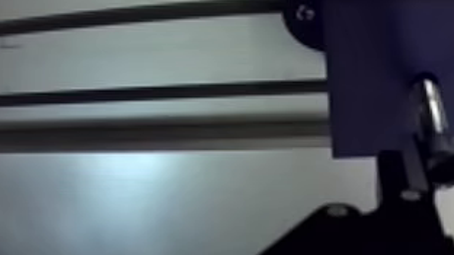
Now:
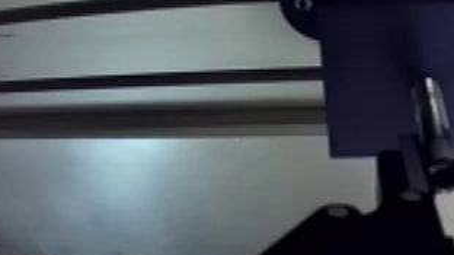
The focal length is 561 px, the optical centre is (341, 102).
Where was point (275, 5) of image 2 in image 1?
[278, 16]
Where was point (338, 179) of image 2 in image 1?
[339, 195]
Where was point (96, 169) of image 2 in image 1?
[97, 185]
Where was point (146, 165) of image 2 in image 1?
[148, 180]
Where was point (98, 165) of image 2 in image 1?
[99, 180]
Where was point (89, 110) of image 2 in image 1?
[93, 124]
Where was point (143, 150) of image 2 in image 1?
[146, 165]
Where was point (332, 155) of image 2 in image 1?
[334, 156]
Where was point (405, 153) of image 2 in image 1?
on the gripper
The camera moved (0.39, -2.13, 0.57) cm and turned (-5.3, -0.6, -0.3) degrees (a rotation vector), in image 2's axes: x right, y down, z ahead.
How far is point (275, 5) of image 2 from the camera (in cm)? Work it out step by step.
Match in image 1: (278, 16)
Lens distortion: small
Without the rotation = (278, 16) rotated by (5.3, 0.6, 0.3) degrees = (283, -38)
Parallax in y = -38 − 5 = -43 px
Pixels from centre = -38 − 102 = -140 px
Depth = (focal length × move down − pixels from centre × move ahead) ÷ parallax = (561 × (-2.13) − (-140) × 0.57) ÷ (-43) = (-1194.93 − (-79.8)) ÷ (-43) = -1115.13 ÷ (-43) = 25.9 cm
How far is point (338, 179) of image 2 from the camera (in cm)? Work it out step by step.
Match in image 1: (339, 195)
Lens distortion: small
Without the rotation = (339, 195) rotated by (5.3, 0.6, 0.3) degrees = (345, 142)
Parallax in y = 142 − 179 = -37 px
Pixels from centre = 142 − 102 = 40 px
Depth = (focal length × move down − pixels from centre × move ahead) ÷ parallax = (561 × (-2.13) − 40 × 0.57) ÷ (-37) = (-1194.93 − 22.8) ÷ (-37) = -1217.73 ÷ (-37) = 32.9 cm
